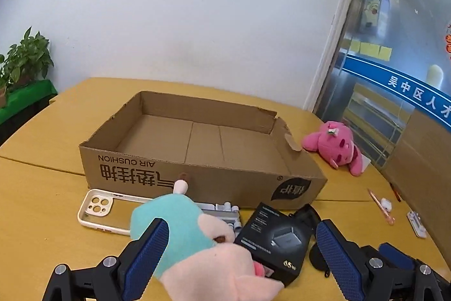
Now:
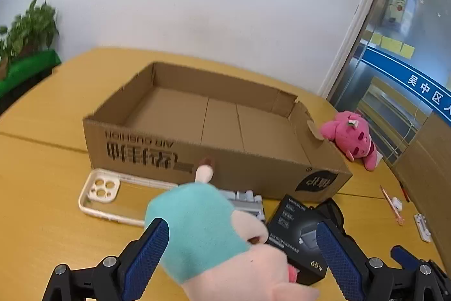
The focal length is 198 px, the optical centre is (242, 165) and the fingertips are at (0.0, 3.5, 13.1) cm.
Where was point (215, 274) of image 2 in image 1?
[182, 266]
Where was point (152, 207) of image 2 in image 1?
[134, 215]
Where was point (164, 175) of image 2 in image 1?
[150, 191]
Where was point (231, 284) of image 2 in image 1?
[198, 273]
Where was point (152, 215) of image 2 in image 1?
[135, 219]
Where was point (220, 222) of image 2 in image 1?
[188, 223]
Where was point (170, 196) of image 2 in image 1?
[147, 204]
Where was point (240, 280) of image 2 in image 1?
[204, 272]
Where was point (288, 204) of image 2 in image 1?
[262, 211]
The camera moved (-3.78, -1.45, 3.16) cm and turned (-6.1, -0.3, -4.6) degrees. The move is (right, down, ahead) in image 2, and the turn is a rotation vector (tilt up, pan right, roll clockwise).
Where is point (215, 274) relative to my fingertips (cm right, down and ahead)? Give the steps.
In image 1: (182, 266)
Lens distortion: large, but it has little effect on this depth
Without the rotation = (182, 266) rotated by (6.1, 0.3, 4.6) degrees = (179, 236)
Parallax in y = 236 - 274 = -38 px
Pixels from centre = 236 - 165 = 71 px
Depth = (focal length * move down - pixels from centre * move ahead) / parallax = (198 * (-1.45) - 71 * 3.16) / (-38) = (-287.1 - 224.36) / (-38) = -511.46 / (-38) = 13.5 cm
Right of the camera: about -2.1 cm
Down from the camera: about 8.4 cm
From the fingertips = (right, down, depth) - fingertips = (-2.1, 8.4, 13.5) - (0.0, 3.5, 13.1) = (-2.1, 4.9, 0.4) cm
If I closed now, would that point be between the fingertips? no
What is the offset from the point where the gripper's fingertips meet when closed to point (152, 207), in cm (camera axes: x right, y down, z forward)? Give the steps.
In image 1: (134, 215)
Lens distortion: too large to triangulate
Estimated depth: about 15.9 cm
Right of the camera: about -8.0 cm
Down from the camera: about 3.7 cm
From the fingertips = (right, down, depth) - fingertips = (-8.0, 3.7, 15.9) - (0.0, 3.5, 13.1) = (-8.0, 0.2, 2.8) cm
If I closed now, would that point be between the fingertips? no
